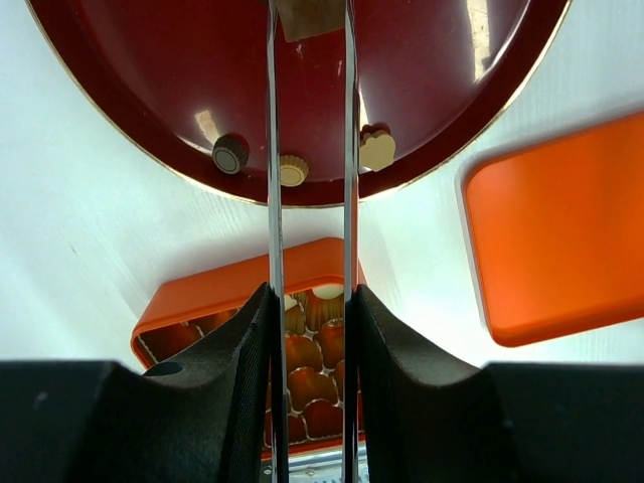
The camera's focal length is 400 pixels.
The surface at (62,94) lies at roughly 26.3 centimetres from the camera.
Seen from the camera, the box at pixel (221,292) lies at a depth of 29.7 centimetres.
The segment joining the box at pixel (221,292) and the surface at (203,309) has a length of 1.9 centimetres.
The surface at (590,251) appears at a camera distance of 32.0 centimetres.
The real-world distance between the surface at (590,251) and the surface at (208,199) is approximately 30.9 centimetres.
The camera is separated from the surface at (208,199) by 30.2 centimetres.
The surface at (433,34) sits 24.0 centimetres from the camera.
